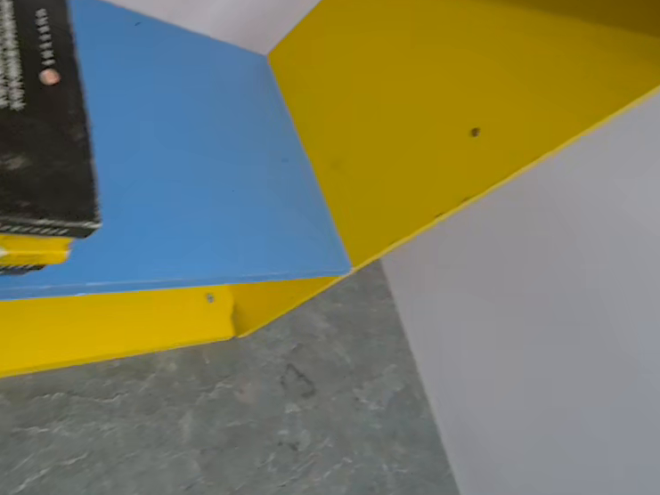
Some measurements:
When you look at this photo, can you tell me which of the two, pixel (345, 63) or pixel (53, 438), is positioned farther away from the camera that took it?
pixel (345, 63)
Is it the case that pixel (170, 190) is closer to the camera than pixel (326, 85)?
Yes
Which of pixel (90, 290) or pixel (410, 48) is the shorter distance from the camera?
pixel (90, 290)
